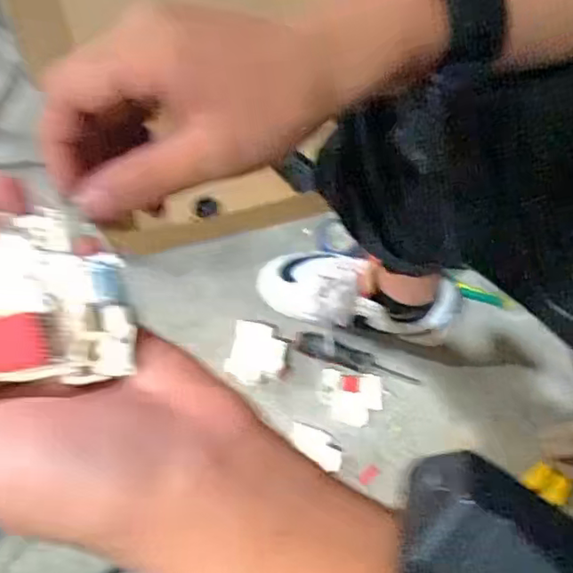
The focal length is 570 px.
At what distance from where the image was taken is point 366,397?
76.4 cm

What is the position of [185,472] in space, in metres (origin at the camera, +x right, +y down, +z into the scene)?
(-0.029, 0.054, 0.165)

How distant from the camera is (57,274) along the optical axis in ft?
0.68

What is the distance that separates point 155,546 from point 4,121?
971 millimetres

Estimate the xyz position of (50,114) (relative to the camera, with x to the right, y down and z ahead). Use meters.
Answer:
(-0.088, -0.064, 0.212)

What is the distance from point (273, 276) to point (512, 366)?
1.159 feet

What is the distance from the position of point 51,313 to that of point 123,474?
71mm

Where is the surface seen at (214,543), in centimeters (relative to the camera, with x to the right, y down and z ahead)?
(-2.0, 7.3, 16.3)

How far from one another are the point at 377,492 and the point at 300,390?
0.16m

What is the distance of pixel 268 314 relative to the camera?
83.1 cm

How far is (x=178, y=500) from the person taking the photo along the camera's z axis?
0.531ft

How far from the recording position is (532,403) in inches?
29.91

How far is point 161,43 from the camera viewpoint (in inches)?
8.12

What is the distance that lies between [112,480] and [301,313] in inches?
24.93

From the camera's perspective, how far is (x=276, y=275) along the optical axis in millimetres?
791

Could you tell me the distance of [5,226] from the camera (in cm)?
20.6

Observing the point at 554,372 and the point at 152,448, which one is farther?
the point at 554,372

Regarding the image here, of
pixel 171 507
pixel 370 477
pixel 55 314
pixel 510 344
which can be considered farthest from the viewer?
pixel 510 344

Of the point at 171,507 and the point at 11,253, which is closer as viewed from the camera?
the point at 171,507

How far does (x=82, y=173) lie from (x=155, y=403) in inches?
4.04

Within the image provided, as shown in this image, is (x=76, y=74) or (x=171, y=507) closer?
(x=171, y=507)

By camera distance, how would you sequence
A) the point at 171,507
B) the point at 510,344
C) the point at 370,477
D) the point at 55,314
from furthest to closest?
the point at 510,344 → the point at 370,477 → the point at 55,314 → the point at 171,507

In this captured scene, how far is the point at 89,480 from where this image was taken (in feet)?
0.51
